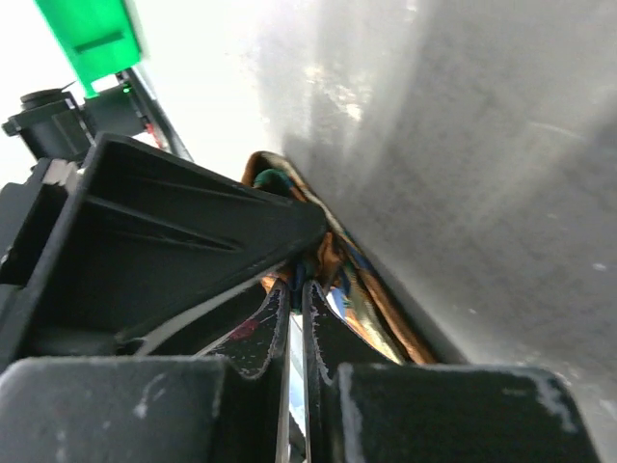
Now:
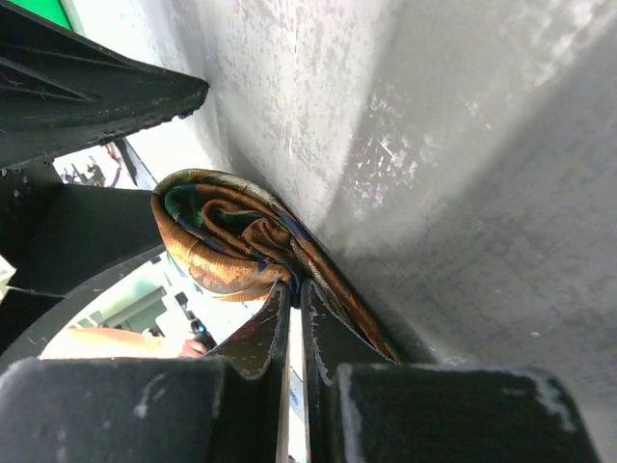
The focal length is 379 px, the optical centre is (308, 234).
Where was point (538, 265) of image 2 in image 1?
[608, 166]
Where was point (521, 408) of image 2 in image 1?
on the gripper
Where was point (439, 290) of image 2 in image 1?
[481, 230]
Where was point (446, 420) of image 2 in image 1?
on the gripper
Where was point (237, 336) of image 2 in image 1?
on the gripper
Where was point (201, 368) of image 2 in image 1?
on the gripper
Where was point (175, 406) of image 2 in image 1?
on the gripper
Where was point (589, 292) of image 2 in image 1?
out of view
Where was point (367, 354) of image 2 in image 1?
on the gripper
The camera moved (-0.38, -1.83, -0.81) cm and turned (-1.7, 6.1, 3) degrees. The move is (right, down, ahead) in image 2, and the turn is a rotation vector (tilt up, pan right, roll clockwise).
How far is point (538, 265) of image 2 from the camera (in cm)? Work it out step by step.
In image 1: (608, 166)
Lens distortion: small
With the camera's turn undone = (608, 166) rotated by (1.7, -6.1, -3) degrees = (545, 146)
Parallax in y = 146 - 265 = -119 px
Pixels from centre = 146 - 234 = -88 px
Depth = (focal length * move down - pixels from centre * move ahead) / parallax = (379 * (-1.83) - (-88) * (-0.81)) / (-119) = (-693.57 - 71.28) / (-119) = -764.85 / (-119) = 6.4 cm
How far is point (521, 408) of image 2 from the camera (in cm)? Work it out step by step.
In image 1: it moves with the camera, so can't triangulate
Depth ≈ 3.2 cm
